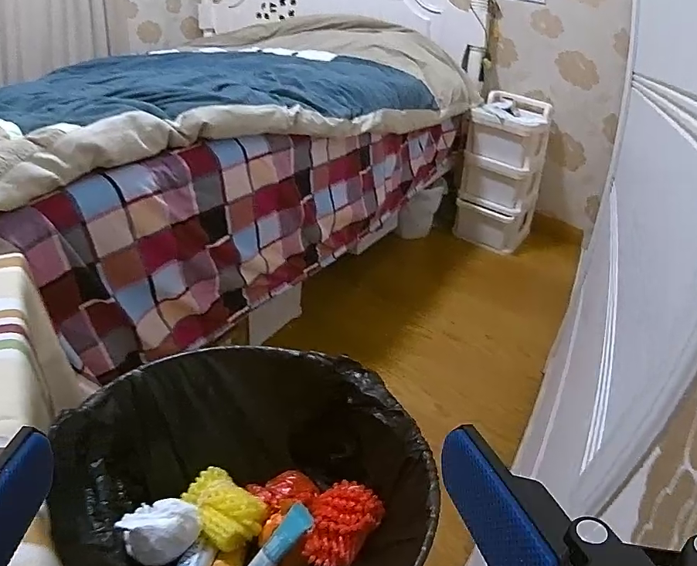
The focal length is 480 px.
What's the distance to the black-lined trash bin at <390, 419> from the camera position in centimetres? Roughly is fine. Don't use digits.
thirty-five centimetres
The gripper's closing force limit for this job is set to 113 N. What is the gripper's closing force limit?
113 N
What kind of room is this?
It is a bedroom with a wood-look floor.
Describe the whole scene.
A bin with a black liner sits in the foreground between two blue gripper fingers, holding colourful crumpled items in white, yellow, red and teal. Behind it is a bed with a blue and beige cover and a checkered cloth hanging down its side. A white drawer unit stands in the far corner against floral wallpaper.
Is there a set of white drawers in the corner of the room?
Yes, there is.
